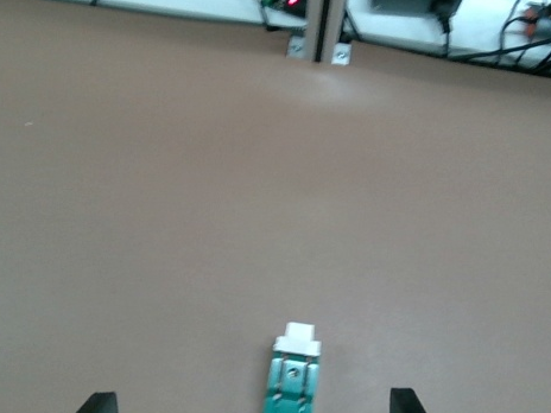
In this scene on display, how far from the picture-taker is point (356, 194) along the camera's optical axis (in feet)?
1.697

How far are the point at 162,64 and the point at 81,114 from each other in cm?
11.6

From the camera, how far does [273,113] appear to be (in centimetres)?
55.9

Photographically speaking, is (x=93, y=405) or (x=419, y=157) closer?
(x=93, y=405)

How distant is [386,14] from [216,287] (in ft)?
1.436

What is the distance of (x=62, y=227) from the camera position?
1.609ft

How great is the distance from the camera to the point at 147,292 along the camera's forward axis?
464 millimetres

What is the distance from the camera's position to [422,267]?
19.02 inches

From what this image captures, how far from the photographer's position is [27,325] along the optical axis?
17.59 inches

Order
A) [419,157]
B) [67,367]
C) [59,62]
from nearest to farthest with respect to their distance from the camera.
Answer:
[67,367], [419,157], [59,62]

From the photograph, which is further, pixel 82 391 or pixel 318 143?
pixel 318 143

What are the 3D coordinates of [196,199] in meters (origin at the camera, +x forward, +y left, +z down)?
(0.508, 0.086, -0.007)

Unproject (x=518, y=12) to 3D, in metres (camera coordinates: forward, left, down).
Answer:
(0.643, -0.340, -0.271)

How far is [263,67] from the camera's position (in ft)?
1.929

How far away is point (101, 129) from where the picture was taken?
1.781 ft

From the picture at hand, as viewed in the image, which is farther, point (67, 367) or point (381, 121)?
point (381, 121)

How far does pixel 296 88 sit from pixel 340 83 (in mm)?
56

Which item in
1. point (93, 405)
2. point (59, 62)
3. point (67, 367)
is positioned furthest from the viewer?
point (59, 62)

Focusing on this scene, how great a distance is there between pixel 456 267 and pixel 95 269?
0.378m

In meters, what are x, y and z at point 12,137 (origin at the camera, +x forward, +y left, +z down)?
(0.535, 0.302, -0.080)

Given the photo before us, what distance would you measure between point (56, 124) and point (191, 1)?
0.806 ft

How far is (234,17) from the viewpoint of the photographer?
0.620 metres

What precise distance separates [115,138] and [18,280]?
186 mm
